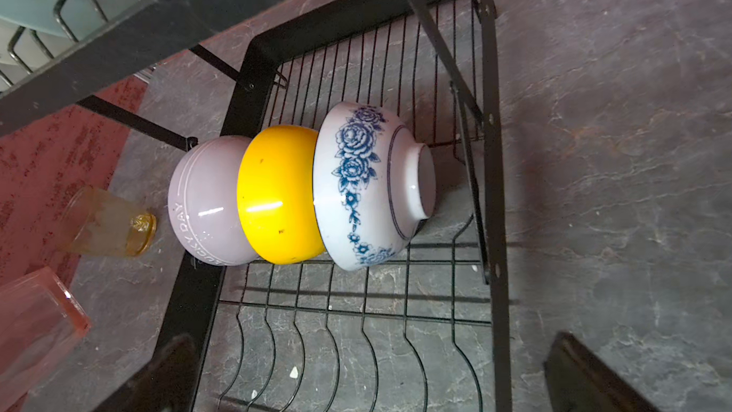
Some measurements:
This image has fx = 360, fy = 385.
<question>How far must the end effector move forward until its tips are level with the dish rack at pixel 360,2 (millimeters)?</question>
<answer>The dish rack at pixel 360,2 is 336 millimeters ahead.</answer>
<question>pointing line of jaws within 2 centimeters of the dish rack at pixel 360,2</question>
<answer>no</answer>
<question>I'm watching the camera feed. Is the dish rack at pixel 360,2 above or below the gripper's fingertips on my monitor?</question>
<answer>In the image, the dish rack at pixel 360,2 is above the gripper's fingertips.</answer>
